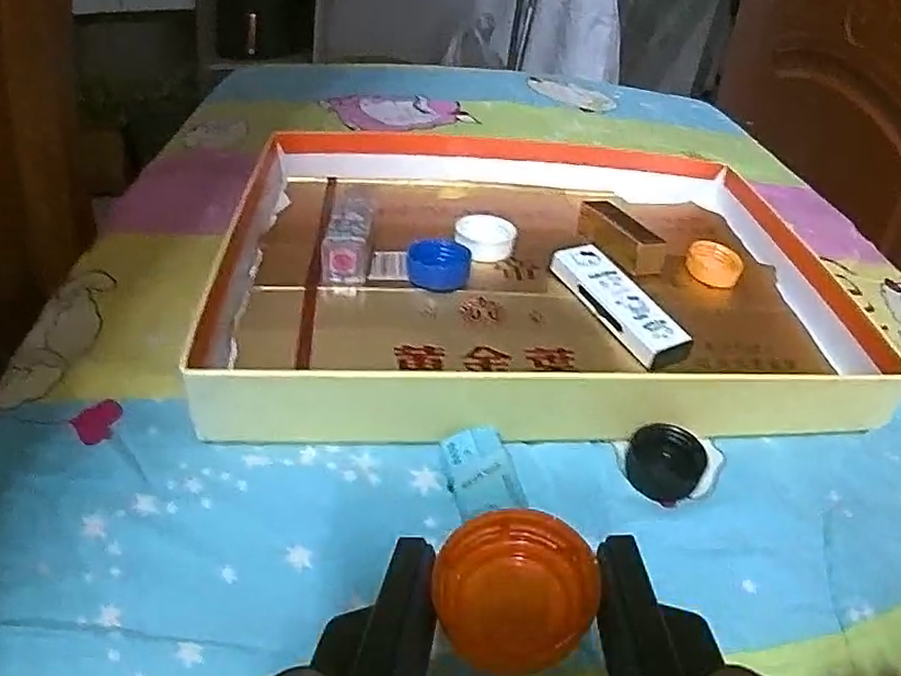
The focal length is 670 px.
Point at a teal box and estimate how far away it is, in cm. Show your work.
Position in the image: (482, 466)
Edges: (446, 485), (515, 461)
Size in the image = sqrt((515 - 446)**2 + (485 - 461)**2) = 73 px
Real size ~ 2.4 cm
Depth = focal length * real size / size in the image = 670 * 2.4 / 73 = 22.0 cm
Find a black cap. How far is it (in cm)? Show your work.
Position in the image: (663, 461)
Edges: (628, 444), (700, 480)
Size in the image = sqrt((700 - 628)**2 + (480 - 444)**2) = 80 px
Real size ~ 2.9 cm
Depth = focal length * real size / size in the image = 670 * 2.9 / 80 = 24.3 cm
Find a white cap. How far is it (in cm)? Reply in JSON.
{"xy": [487, 238], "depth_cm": 32.5}
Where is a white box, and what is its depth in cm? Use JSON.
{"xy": [622, 305], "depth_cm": 29.9}
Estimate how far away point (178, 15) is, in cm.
148.5
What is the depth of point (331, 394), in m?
0.21
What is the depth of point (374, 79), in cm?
58.9
